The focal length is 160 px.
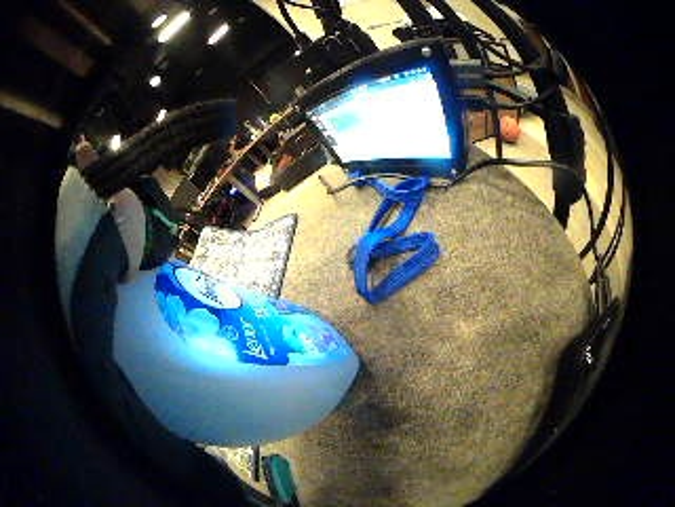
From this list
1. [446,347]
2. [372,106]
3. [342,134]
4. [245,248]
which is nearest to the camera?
[446,347]

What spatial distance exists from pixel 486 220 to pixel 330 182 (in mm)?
174

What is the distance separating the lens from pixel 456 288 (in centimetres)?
7.3

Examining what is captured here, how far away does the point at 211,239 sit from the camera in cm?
23.8

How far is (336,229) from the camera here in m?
0.151

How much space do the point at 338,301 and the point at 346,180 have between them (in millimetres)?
135

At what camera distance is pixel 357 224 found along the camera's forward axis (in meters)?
0.139

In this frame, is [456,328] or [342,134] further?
[342,134]

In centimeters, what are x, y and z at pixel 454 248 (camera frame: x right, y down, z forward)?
(6.8, 0.2, 8.4)

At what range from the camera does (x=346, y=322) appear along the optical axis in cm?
9.9

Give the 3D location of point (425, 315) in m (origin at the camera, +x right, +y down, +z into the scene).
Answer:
(0.045, 0.039, 0.076)

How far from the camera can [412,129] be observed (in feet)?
0.289

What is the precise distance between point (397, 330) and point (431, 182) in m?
0.108

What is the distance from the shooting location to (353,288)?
11.0 cm

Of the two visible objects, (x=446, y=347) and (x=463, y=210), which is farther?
(x=463, y=210)

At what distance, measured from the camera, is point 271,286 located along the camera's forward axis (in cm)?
15.3

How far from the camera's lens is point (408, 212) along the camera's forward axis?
0.358 feet

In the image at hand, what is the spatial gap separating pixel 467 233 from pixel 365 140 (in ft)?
0.349

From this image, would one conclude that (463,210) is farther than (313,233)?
No

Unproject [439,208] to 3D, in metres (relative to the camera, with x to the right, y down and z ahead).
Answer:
(0.070, -0.026, 0.102)

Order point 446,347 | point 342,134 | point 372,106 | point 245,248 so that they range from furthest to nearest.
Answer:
point 245,248
point 342,134
point 372,106
point 446,347

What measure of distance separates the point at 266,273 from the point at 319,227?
7.9 cm

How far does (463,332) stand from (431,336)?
1.7 cm
